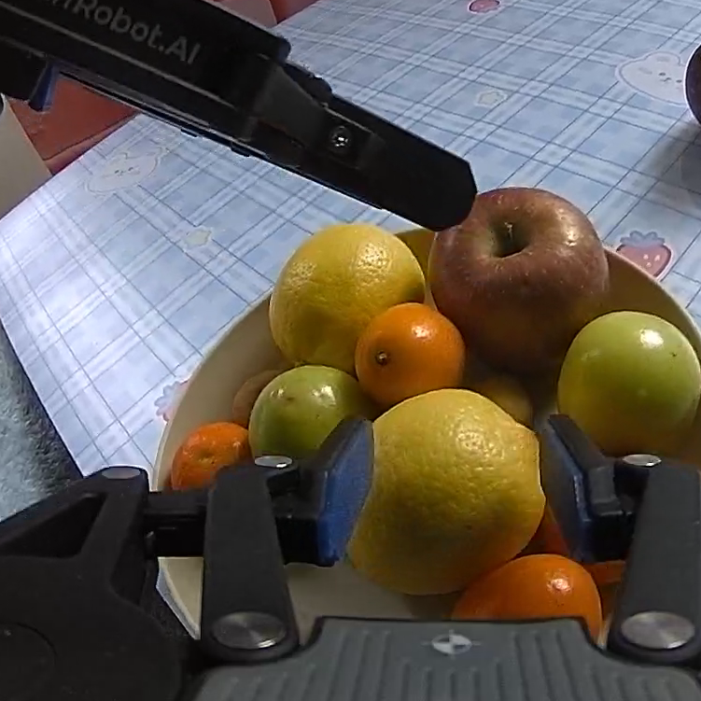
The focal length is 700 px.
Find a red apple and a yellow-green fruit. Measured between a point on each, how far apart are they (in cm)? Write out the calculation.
Red apple: at (521, 272), depth ≈ 21.9 cm
Yellow-green fruit: at (350, 272), depth ≈ 24.3 cm
Difference across the image ≈ 5.7 cm
Depth difference = 24.3 - 21.9 = 2.4 cm
Straight-line distance = sqrt(difference across the image^2 + depth difference^2) = sqrt(5.7^2 + 2.4^2) = 6.2 cm
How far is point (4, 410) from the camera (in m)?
0.318
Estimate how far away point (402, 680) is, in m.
0.051
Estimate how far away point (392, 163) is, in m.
0.150
